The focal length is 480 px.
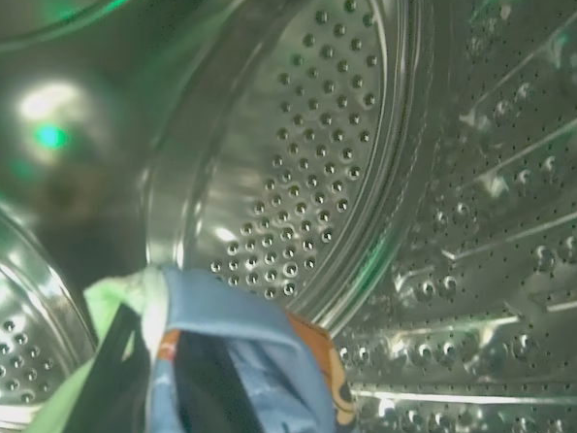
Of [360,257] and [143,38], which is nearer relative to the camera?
[143,38]

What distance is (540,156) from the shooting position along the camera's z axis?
304 mm

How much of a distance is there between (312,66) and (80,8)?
15.6cm

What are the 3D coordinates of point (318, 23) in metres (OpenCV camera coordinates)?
(0.018, -0.126, 0.330)

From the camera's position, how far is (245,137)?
337 mm

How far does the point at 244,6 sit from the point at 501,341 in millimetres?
252

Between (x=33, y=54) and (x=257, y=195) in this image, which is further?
(x=257, y=195)

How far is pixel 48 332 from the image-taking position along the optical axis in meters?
0.32

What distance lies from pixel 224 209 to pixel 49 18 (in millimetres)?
170

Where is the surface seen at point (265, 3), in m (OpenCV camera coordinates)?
(-0.015, -0.134, 0.310)

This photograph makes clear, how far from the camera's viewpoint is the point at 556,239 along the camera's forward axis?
0.29 metres

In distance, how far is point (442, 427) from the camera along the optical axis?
30.6 centimetres

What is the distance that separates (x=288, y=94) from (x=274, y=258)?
127 mm

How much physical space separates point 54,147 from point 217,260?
0.484 feet

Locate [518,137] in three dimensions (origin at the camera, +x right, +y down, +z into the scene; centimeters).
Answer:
(13.2, -4.6, 31.6)

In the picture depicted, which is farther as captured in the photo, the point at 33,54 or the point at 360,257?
the point at 360,257

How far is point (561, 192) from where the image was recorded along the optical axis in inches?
11.52

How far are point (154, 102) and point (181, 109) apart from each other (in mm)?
19

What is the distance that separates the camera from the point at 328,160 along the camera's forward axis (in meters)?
0.37

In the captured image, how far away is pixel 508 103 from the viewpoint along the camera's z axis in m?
0.32

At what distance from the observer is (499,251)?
0.32m
